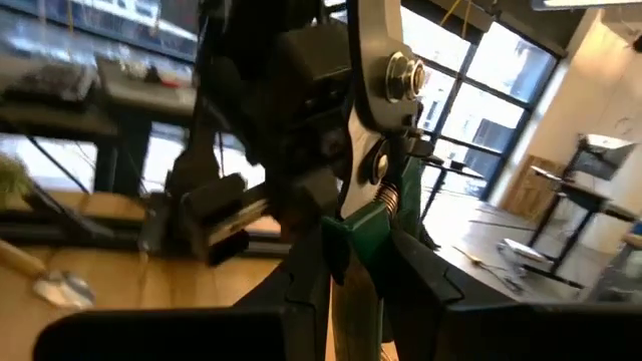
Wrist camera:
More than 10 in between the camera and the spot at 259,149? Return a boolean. false
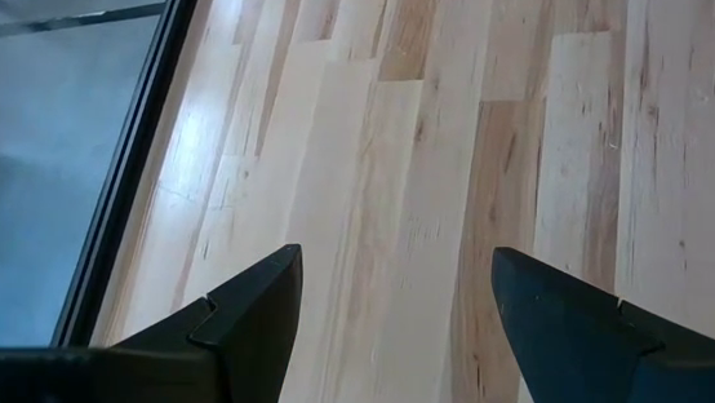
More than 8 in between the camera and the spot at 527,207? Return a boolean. true
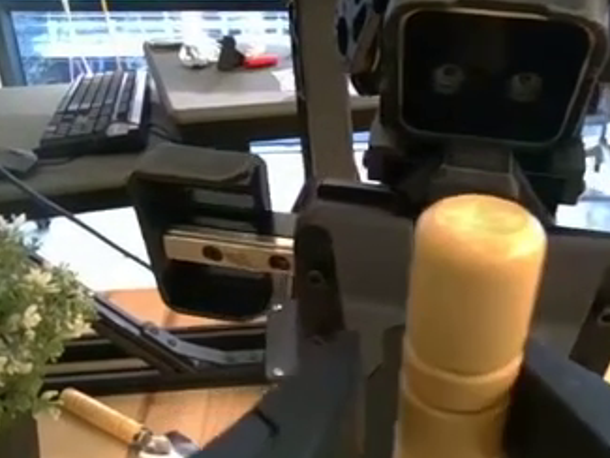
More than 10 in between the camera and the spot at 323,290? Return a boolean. false
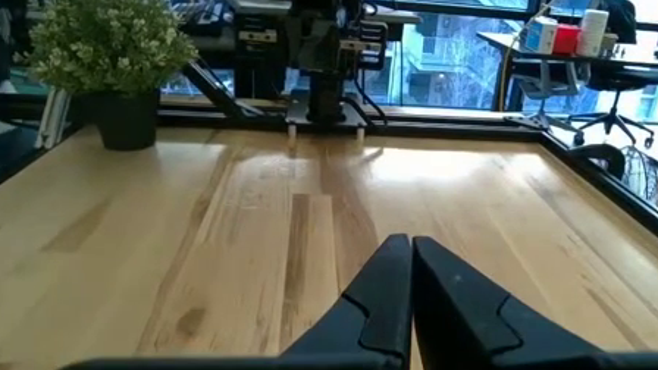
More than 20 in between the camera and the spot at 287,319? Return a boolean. false
